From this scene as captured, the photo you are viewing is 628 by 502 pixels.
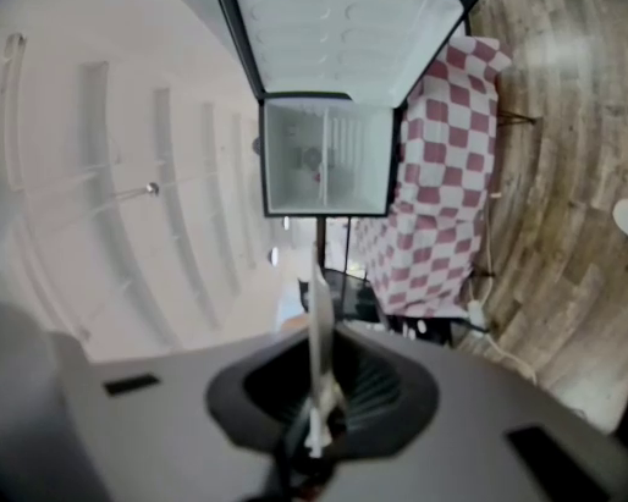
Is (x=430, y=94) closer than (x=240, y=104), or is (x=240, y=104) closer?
(x=430, y=94)

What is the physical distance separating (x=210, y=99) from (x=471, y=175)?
190.52 inches

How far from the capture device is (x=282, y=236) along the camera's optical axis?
5.268 meters

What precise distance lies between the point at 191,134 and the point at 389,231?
446.6 cm

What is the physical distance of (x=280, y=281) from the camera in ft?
16.828

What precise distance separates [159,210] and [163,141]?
4.115 ft

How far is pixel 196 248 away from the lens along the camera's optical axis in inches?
144.08

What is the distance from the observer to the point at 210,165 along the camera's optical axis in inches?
152.93

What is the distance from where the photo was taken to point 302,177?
76.5 cm

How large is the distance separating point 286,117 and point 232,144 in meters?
4.425

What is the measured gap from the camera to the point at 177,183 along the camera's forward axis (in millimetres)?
3008

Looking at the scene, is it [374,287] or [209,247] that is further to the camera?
[209,247]

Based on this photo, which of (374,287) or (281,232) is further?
(281,232)

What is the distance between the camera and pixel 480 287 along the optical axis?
0.891 m

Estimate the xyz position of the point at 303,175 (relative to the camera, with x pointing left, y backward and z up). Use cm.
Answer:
(4.7, -75.9, 32.9)

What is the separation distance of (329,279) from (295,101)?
0.986 metres

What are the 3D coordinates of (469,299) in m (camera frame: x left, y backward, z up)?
(-1.023, -0.977, -0.345)

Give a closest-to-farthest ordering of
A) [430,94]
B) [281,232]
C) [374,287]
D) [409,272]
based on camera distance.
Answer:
1. [430,94]
2. [409,272]
3. [374,287]
4. [281,232]

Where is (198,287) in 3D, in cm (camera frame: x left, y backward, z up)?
(252.8, -369.2, -83.0)

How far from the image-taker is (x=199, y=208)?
3728 mm

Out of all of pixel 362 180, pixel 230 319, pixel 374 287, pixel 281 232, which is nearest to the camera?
pixel 362 180

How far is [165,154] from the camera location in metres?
2.573

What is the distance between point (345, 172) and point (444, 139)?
42.1 cm
